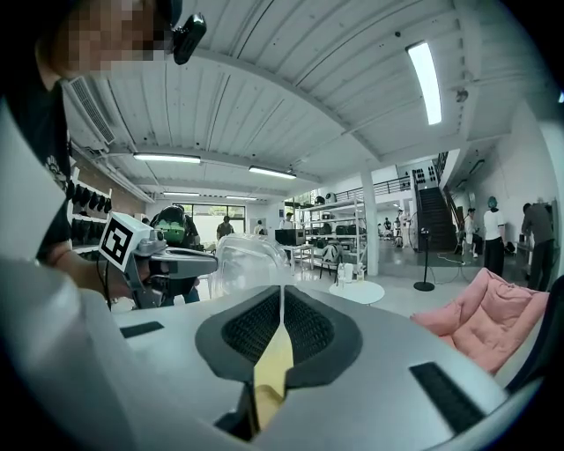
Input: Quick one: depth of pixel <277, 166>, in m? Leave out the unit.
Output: 3.349
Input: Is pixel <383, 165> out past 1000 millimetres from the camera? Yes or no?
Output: Yes.
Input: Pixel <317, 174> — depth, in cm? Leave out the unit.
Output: 398.0
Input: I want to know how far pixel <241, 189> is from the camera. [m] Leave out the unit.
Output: 4.672
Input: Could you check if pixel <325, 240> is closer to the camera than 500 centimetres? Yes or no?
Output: Yes.
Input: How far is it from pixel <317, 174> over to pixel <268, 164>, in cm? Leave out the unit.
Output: 164.6
